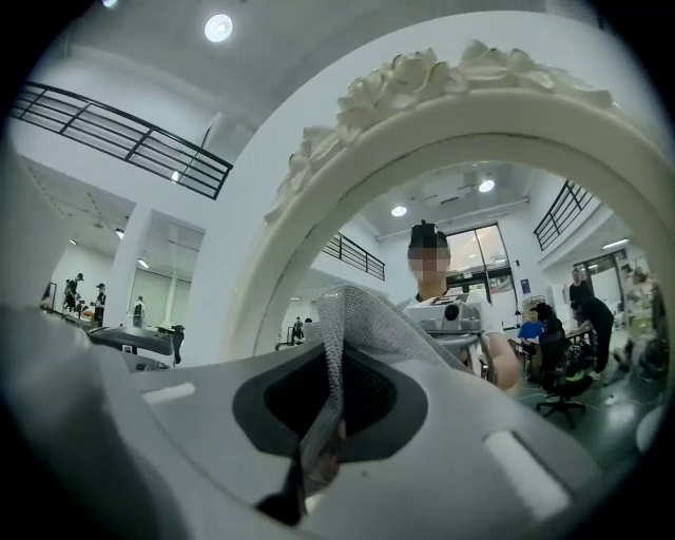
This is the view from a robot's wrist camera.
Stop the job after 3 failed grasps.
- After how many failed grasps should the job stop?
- The job should stop after 3 failed grasps.
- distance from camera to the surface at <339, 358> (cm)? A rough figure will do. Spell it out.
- nine centimetres
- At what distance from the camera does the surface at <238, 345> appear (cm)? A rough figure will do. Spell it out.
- sixteen centimetres
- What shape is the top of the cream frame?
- A curved arch
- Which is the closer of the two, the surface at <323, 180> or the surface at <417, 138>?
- the surface at <417, 138>
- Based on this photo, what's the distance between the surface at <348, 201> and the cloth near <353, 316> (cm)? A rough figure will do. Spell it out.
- eleven centimetres
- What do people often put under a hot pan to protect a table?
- A trivet
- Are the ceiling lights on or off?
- On
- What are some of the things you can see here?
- There are black railings, ceiling lights, an office chair, several people and a mirror with a cream frame.
